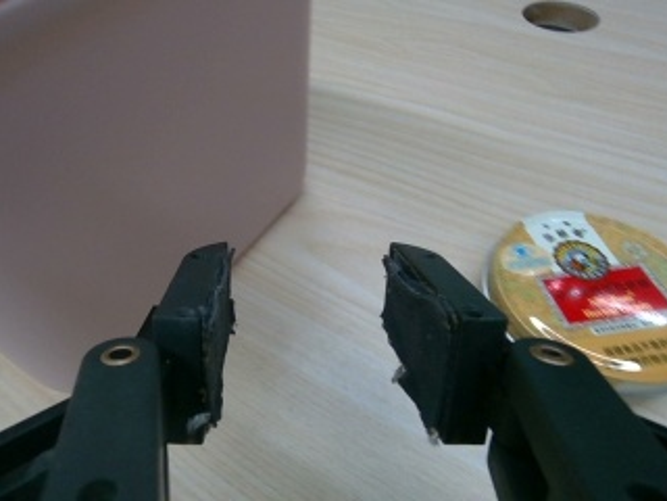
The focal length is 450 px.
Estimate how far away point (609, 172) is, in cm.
22.1
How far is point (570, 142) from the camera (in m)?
0.236
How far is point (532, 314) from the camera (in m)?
0.149
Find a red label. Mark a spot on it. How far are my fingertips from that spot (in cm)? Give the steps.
Where the fingertips would meet: pixel (306, 276), depth: about 11.2 cm
Red label: pixel (620, 297), depth: about 15.1 cm
Ahead = object depth - fingertip depth = 15.1 - 11.2 = 3.9 cm
Right of the fingertips: about 10.8 cm
Down from the fingertips: about 0.9 cm
Straight-line distance = sqrt(ahead^2 + right^2 + down^2) = sqrt(3.9^2 + 10.8^2 + 0.9^2) = 11.5 cm
